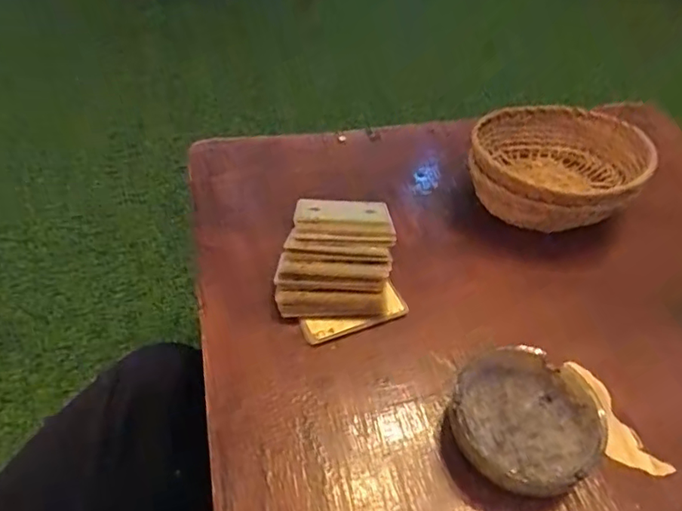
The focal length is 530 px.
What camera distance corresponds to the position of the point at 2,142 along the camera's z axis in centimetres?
92.1

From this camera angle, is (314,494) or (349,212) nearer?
(314,494)

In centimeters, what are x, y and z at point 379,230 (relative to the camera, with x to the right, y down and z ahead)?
(3.4, -2.2, 46.9)

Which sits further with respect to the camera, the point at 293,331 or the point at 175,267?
the point at 175,267

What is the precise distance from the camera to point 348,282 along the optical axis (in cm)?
43.1

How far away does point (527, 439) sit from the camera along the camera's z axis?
14.48 inches

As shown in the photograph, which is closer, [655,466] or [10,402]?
[655,466]

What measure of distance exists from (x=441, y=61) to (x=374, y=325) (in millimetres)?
754

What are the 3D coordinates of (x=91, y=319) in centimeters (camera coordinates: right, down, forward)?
(-36.8, 9.5, 78.5)

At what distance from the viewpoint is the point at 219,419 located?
1.225 ft

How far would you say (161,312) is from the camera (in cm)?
79.6

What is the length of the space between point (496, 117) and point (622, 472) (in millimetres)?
336

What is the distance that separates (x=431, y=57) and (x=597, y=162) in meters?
0.56

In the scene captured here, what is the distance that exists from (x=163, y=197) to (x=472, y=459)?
0.75 meters

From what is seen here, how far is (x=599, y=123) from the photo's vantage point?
532mm

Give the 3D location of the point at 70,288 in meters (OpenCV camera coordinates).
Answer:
(-0.415, 0.050, 0.816)

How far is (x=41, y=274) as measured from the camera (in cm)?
83.1

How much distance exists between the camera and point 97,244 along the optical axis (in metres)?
0.88

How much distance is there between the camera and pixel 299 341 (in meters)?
0.42

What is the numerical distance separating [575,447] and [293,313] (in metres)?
0.22

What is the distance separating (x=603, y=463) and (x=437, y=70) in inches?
34.57

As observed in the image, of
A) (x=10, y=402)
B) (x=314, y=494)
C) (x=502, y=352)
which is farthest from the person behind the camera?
(x=10, y=402)

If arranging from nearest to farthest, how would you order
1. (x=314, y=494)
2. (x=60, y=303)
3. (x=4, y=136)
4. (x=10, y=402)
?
(x=314, y=494)
(x=10, y=402)
(x=60, y=303)
(x=4, y=136)
